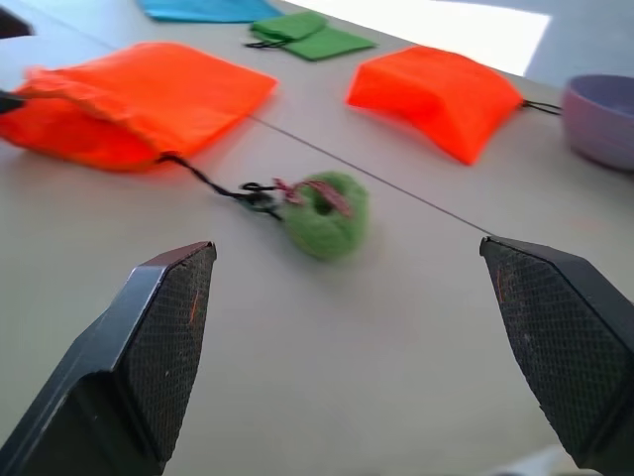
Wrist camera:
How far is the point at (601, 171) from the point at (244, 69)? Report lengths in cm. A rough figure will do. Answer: roughly 34 centimetres
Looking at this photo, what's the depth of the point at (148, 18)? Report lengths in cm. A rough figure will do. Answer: roughly 54 centimetres
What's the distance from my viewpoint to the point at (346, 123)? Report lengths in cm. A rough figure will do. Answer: roughly 37 centimetres
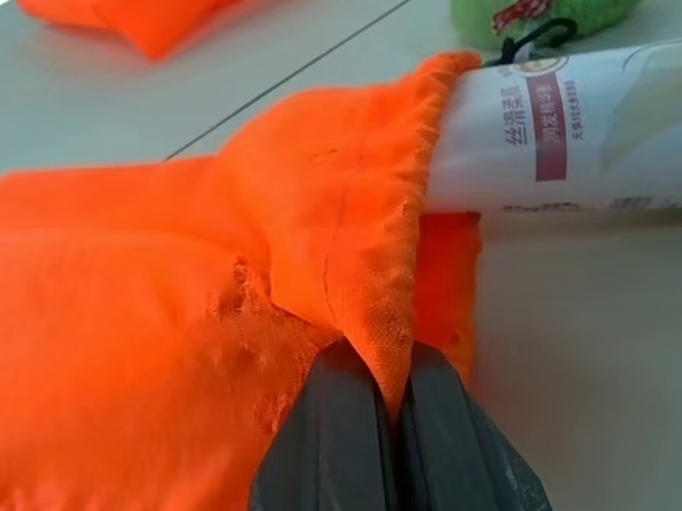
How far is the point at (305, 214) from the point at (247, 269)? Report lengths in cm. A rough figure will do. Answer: roughly 2 centimetres
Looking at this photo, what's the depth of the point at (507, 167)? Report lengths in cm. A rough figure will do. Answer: roughly 14 centimetres
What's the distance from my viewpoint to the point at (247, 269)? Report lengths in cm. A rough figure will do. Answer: roughly 12 centimetres
